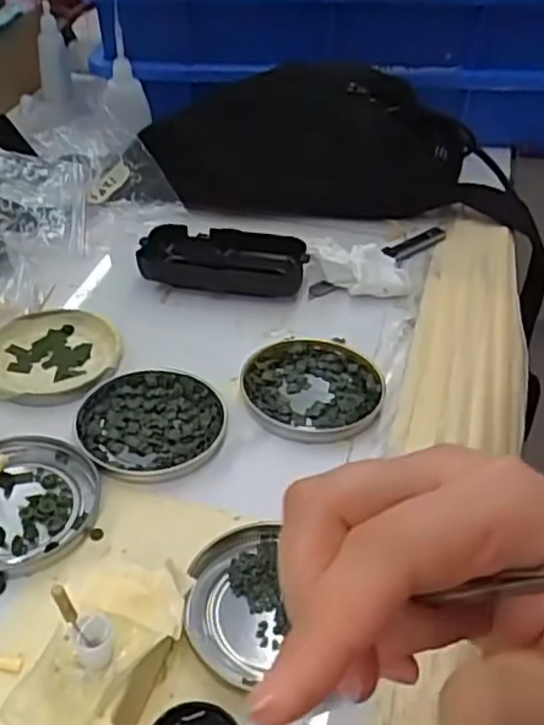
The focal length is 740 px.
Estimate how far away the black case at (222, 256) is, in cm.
50.3
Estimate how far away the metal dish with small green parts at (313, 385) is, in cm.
42.0
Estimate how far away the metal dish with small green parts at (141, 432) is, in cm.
39.6
